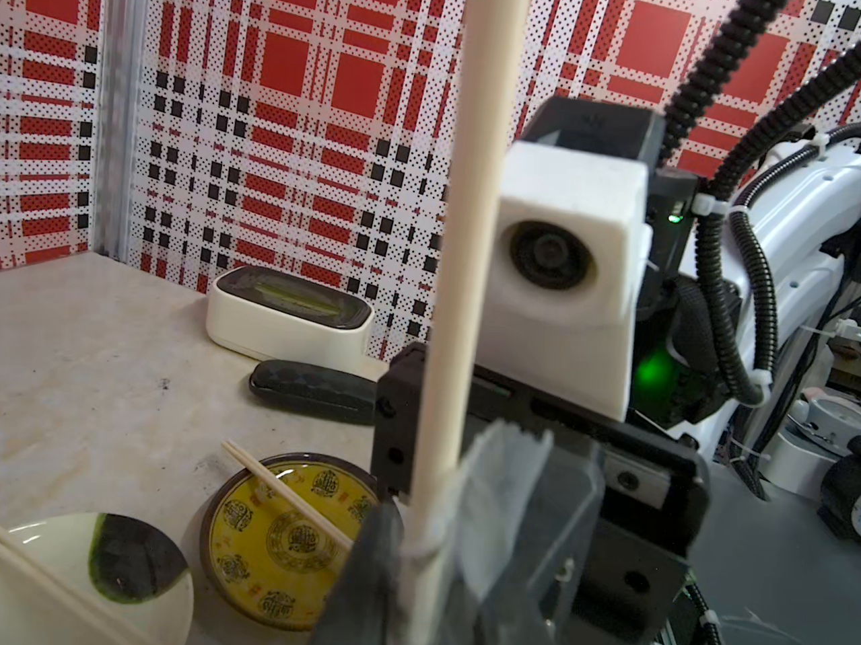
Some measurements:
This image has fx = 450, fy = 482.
how much sideways and how much vertical for the gripper to target the yellow dish at pixel (262, 578)
Answer in inches. -> 4.4 left; 9.0 down
Along the gripper's forward direction, how far do the fingertips have left to the yellow dish at pixel (262, 578) in inches? Just the number. -> 5.0
